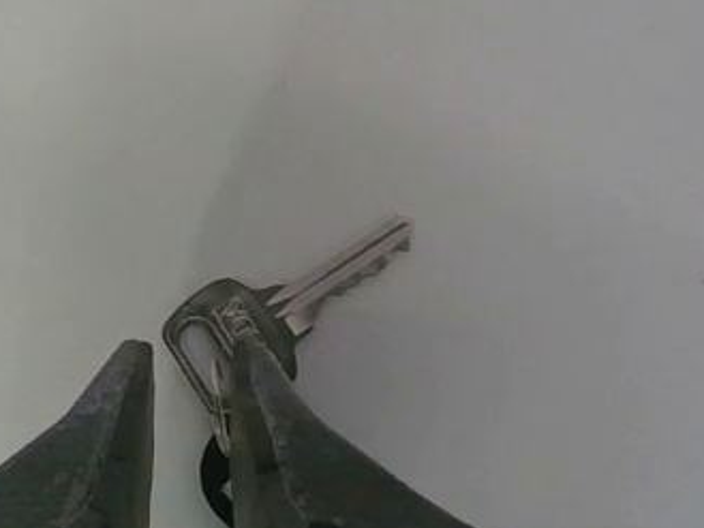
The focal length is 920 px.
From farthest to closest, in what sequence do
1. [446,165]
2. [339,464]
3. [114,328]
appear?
1. [446,165]
2. [114,328]
3. [339,464]

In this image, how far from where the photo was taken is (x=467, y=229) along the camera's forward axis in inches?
7.36

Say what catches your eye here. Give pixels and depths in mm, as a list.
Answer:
- loose key (309, 285): 177 mm

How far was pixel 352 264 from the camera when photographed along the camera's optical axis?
180 mm

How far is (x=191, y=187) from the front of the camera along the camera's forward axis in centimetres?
17.7

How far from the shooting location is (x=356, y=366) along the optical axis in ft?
0.58

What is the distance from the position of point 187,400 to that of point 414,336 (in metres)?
0.04

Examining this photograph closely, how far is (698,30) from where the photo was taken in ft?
0.68

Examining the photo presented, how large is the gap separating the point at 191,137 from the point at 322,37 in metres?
0.03

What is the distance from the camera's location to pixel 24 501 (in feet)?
0.26

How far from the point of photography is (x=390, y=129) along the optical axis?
0.19m

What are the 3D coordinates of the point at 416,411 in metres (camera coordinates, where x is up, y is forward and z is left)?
(-0.028, 0.178, -0.011)

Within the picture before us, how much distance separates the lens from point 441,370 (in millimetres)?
180

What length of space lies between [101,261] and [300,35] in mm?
61

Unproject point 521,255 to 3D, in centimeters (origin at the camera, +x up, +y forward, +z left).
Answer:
(0.2, 18.8, -3.2)

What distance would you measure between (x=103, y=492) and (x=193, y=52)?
0.12 metres

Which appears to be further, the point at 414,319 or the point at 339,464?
the point at 414,319

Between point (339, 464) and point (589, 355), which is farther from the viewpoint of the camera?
point (589, 355)
